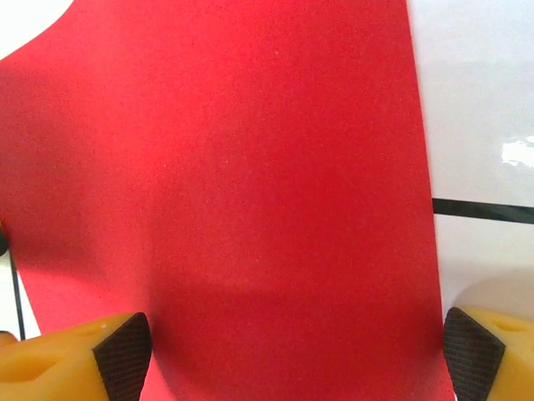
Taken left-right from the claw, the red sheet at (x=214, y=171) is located 1 inch to the left.
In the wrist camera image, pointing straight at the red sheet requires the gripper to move up.
